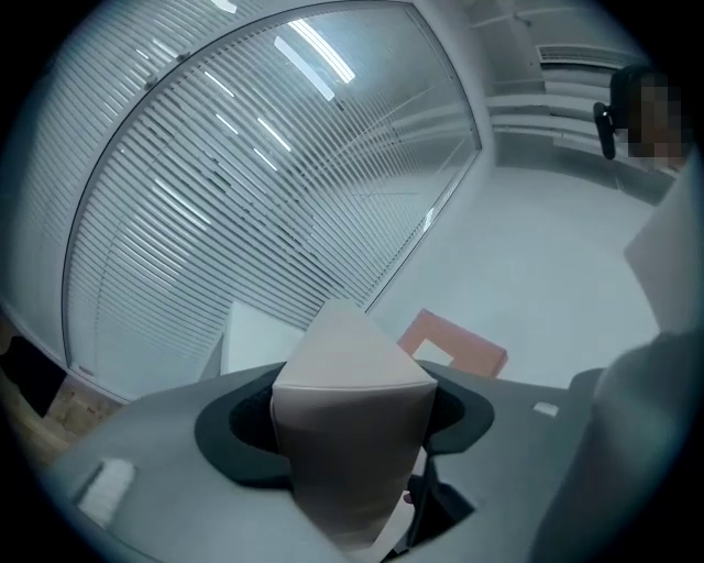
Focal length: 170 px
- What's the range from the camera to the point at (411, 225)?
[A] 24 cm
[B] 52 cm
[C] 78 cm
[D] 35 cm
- C
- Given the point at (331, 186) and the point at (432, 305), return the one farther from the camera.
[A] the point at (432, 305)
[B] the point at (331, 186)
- A
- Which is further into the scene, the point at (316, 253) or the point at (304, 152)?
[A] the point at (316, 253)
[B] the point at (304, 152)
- A
